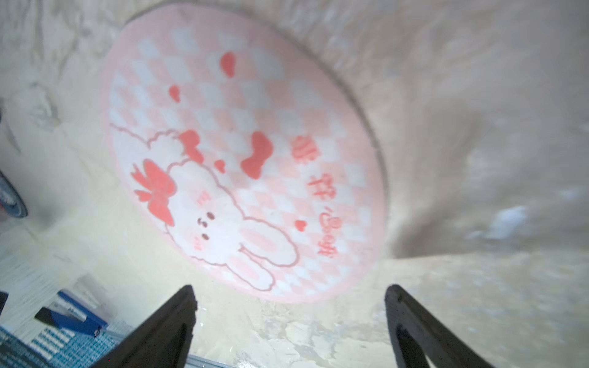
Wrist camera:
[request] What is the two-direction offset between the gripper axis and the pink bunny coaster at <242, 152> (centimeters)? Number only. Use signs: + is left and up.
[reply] 2.6, 5.3
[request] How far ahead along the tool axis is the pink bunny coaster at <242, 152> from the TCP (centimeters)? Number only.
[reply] 3.9
